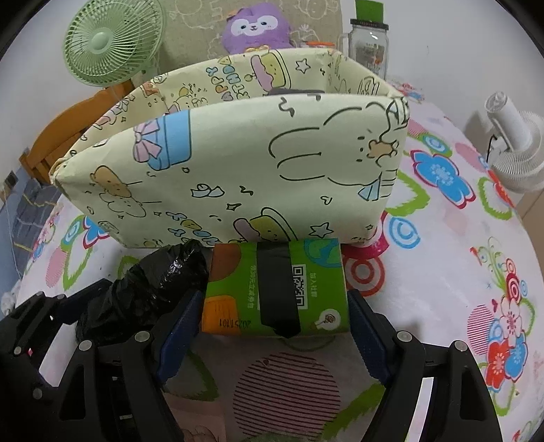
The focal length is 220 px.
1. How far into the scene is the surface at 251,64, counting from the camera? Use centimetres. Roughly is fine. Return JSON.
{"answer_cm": 16}
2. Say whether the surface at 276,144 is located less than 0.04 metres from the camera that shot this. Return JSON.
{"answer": false}
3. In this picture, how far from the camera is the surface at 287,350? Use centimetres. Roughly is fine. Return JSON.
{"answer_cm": 10}
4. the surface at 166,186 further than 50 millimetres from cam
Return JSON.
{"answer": true}
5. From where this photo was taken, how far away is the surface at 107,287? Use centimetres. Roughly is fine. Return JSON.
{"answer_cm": 12}
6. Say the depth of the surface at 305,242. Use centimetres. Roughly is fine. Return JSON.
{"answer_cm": 12}
